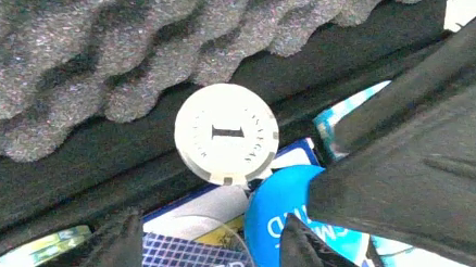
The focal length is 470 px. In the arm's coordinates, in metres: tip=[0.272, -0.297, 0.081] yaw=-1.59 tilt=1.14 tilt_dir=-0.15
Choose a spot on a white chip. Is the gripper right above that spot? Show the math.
White chip: at (226, 129)
Where the gripper would land: (190, 230)
Gap right in the picture ≈ 0.009 m
Gap up in the picture ≈ 0.037 m
Picture right, in the arm's axes = (cos(yaw), sin(yaw)) = (cos(-1.59), sin(-1.59)) = (-0.019, -1.000)
Picture up, in the arm's axes = (-sin(yaw), cos(yaw)) = (1.000, -0.019)
Move = gap right * picture right + gap up * picture up = 0.009 * (-0.019, -1.000) + 0.037 * (1.000, -0.019) = (0.037, -0.010) m
Goal = tip + move = (0.272, -0.297) + (0.037, -0.010) = (0.309, -0.307) m
Distance to move = sqrt(0.037^2 + (-0.010)^2) = 0.038 m
Lined up (within 0.02 m)? 0.038 >= 0.02, so no
